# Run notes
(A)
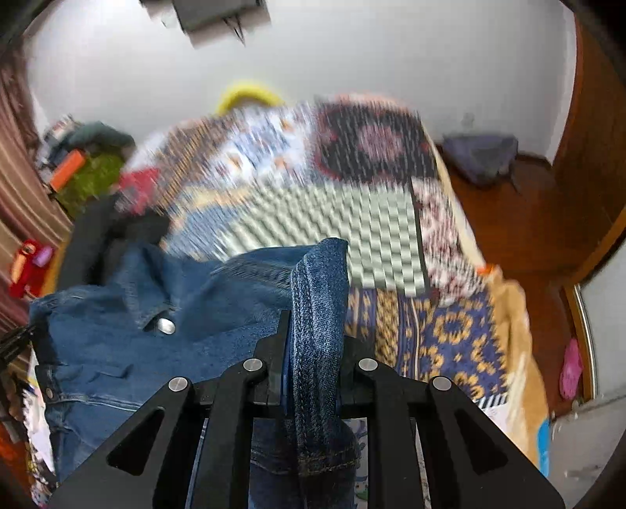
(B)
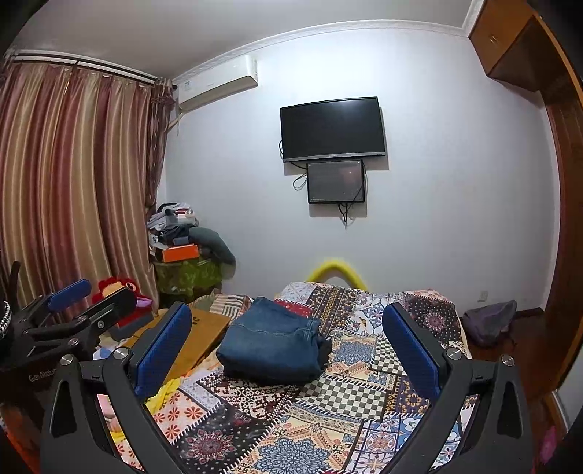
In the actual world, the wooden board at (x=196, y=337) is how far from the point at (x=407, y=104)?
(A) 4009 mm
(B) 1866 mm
(B) 1866 mm
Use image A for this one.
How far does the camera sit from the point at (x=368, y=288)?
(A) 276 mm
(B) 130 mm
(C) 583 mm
(A) 276 mm
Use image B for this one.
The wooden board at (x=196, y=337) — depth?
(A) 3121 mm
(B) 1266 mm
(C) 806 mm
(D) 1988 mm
(C) 806 mm
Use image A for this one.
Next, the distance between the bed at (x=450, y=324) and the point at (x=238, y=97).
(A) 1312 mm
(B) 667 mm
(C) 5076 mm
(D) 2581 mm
(A) 1312 mm
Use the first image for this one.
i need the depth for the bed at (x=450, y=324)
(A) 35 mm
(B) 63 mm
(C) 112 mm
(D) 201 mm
(D) 201 mm
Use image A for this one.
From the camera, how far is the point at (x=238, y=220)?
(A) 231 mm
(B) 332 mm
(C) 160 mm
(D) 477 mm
(B) 332 mm
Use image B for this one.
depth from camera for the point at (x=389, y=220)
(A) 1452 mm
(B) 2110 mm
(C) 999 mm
(A) 1452 mm
